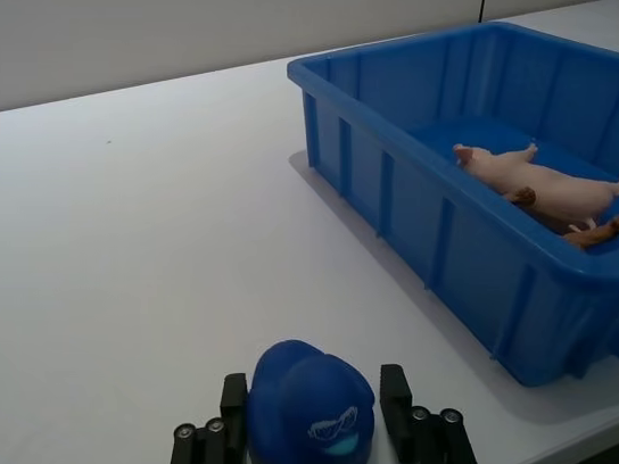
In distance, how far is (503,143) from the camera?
13.03 inches

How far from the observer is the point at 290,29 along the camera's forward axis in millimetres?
535

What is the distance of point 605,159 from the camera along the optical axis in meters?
0.289

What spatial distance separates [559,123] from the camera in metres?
0.312

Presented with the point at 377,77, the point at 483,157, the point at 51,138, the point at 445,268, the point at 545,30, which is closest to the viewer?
the point at 445,268

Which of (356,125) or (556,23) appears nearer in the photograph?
(356,125)

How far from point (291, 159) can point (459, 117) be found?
14.3 centimetres

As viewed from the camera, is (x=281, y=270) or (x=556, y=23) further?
(x=556, y=23)

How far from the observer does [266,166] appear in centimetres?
32.2

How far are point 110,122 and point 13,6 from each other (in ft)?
0.515

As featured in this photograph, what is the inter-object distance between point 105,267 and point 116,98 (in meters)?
0.274

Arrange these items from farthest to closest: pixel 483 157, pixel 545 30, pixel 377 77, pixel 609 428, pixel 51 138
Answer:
pixel 545 30, pixel 51 138, pixel 377 77, pixel 483 157, pixel 609 428

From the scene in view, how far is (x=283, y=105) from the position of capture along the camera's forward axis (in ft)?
1.364

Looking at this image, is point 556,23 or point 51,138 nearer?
point 51,138

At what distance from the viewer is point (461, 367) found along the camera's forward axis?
0.610ft

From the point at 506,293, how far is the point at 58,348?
0.189 metres

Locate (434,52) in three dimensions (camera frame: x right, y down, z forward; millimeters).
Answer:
(89, -128, 325)

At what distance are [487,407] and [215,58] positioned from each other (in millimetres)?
473

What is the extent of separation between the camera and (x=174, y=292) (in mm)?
221

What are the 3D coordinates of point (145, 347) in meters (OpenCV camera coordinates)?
(-0.072, 0.051, 0.193)

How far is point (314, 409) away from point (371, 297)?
89 millimetres

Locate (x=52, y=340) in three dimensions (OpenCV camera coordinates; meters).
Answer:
(-0.116, 0.049, 0.196)

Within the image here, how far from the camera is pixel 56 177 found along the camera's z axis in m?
0.316
